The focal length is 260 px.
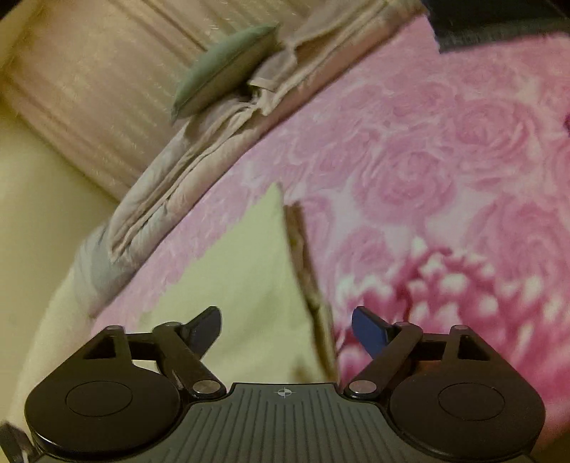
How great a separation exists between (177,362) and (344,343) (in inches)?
3.74

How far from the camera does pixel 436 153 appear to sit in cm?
14.9

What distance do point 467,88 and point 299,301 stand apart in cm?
22.3

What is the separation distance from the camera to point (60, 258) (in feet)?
3.196

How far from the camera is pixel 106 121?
1477mm

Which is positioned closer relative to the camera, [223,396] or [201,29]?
[223,396]

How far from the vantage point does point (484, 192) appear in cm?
11.2

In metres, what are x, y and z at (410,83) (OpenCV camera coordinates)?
(0.134, -0.162, 0.207)

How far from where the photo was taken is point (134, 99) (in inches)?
57.57

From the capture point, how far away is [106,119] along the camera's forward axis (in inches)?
57.83

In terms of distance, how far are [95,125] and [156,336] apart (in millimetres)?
2112

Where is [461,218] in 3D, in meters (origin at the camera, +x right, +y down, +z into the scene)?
(0.099, -0.013, 0.118)

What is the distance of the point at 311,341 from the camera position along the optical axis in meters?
0.144

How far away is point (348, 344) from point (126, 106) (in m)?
2.044

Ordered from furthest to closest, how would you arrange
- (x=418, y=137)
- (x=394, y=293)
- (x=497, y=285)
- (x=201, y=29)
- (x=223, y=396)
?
(x=201, y=29)
(x=418, y=137)
(x=394, y=293)
(x=497, y=285)
(x=223, y=396)

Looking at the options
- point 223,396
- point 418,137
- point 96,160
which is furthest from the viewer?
point 96,160

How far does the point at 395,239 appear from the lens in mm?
144

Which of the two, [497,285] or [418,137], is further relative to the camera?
[418,137]

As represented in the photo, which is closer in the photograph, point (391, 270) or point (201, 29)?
point (391, 270)

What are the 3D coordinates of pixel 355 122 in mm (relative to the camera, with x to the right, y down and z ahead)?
(76, -121, 238)

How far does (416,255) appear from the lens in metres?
0.129

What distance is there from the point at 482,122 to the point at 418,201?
0.084 metres

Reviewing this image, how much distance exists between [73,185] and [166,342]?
178.4cm
